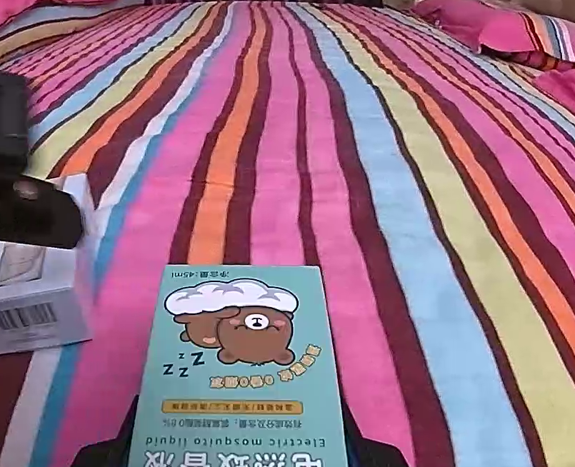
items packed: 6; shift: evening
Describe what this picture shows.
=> A teal box of electric mosquito liquid with a cartoon bear on it is in the foreground above a bed with colourful striped bedding, with a white box partly visible on the left.
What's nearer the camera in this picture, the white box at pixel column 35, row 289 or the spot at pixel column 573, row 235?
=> the white box at pixel column 35, row 289
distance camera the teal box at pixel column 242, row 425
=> 3.4 in
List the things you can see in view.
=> A teal box, a white box, a dark object at the left edge, striped bedding and pink pillows.
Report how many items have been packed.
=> 6 items have been packed.
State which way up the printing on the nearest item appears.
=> Upside down
